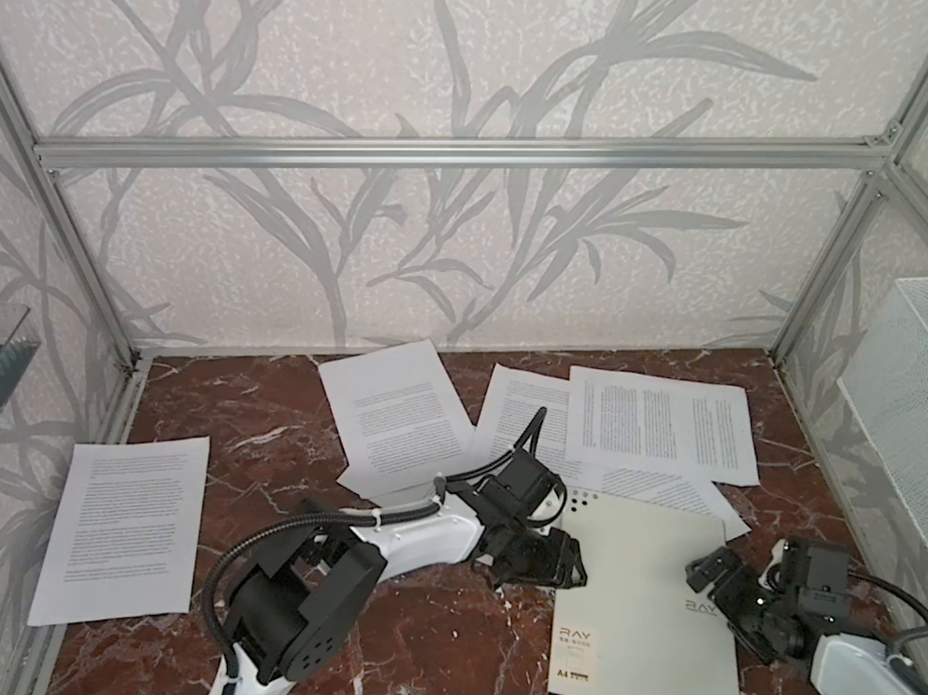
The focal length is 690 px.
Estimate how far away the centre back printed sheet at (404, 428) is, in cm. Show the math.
Edge pixels: (342, 443), (467, 414)
Physical span ~ 21.3 cm
Span in pixels = sqrt((467 - 342)**2 + (443 - 414)**2) = 128 px
Distance = focal length * physical span / span in pixels = 690 * 21.3 / 128 = 114.8 cm
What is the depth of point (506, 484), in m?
0.795
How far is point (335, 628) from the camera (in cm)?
53.7
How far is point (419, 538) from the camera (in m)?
0.634
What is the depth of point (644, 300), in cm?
120.7
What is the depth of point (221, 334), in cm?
124.9
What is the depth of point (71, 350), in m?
1.111
